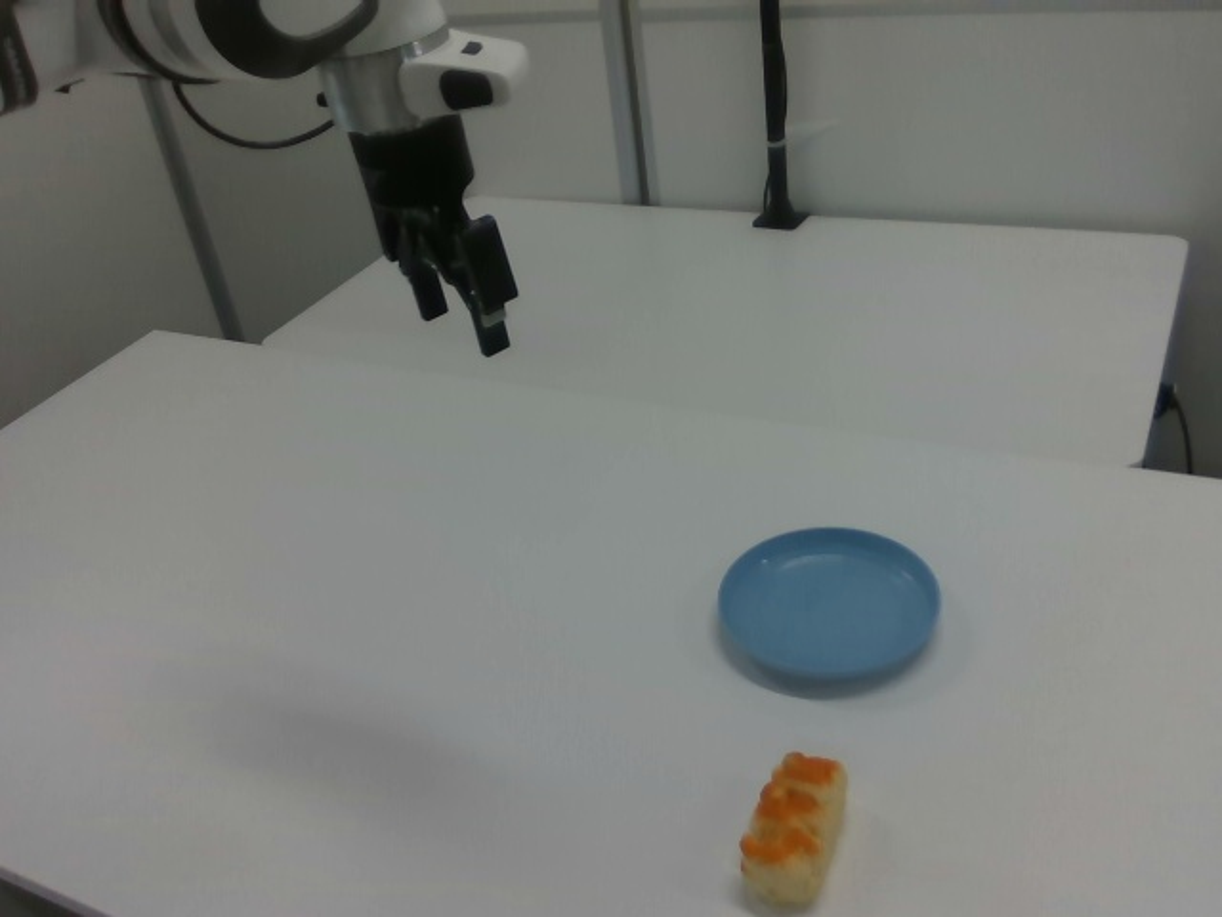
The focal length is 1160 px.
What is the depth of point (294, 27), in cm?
63.7
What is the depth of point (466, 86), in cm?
72.3
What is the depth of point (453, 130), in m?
0.764
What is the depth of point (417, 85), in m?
0.720
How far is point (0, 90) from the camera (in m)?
0.635
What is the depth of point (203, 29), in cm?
62.3
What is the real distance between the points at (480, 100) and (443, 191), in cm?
7.0
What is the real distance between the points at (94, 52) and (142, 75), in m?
0.032
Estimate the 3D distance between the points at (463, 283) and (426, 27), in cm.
16.6
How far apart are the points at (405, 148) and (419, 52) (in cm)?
6.1
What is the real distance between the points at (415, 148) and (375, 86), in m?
0.047
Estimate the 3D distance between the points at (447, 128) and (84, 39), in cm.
21.8
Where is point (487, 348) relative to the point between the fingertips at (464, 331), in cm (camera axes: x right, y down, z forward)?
2.2, 1.7, -4.3
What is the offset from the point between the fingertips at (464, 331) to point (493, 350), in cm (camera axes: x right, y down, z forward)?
2.6, 1.8, -4.4
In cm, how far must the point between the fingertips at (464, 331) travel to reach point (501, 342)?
5.7
